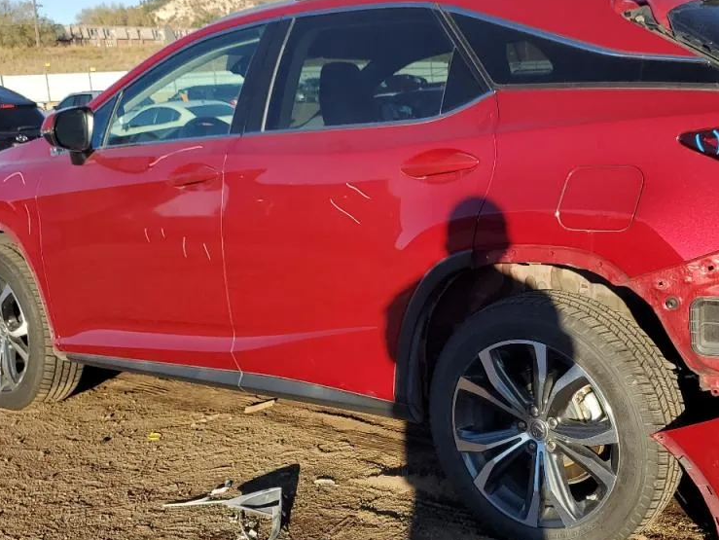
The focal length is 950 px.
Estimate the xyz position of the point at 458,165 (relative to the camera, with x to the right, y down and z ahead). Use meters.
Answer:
(0.33, -0.34, 3.14)

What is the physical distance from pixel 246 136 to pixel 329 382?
1.02m

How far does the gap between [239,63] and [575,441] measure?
83.0 inches

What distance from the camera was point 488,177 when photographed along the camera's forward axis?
10.0 feet

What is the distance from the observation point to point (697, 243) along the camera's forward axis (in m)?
2.59

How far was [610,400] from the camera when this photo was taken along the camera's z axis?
2795mm

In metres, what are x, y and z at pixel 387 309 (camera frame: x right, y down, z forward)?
(0.10, 0.14, 3.37)

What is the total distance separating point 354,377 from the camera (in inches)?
140

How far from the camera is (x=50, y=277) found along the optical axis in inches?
183

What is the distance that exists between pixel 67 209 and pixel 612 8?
265 cm

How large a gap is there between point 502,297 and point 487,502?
70cm

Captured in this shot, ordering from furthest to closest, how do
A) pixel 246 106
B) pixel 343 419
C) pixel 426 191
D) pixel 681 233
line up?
pixel 343 419
pixel 246 106
pixel 426 191
pixel 681 233

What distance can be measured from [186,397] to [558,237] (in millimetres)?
2830

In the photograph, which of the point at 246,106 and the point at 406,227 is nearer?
the point at 406,227

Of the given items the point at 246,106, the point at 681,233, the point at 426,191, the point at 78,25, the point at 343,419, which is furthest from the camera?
the point at 78,25

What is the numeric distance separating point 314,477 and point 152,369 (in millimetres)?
929

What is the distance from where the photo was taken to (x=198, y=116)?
13.5 feet

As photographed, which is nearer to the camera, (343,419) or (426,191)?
(426,191)

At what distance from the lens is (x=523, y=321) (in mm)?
2958

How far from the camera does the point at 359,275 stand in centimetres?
341

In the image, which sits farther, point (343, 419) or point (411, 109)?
point (343, 419)

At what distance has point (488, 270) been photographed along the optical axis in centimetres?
324

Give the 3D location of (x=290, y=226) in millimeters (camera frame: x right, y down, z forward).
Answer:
(-253, -162, 3569)
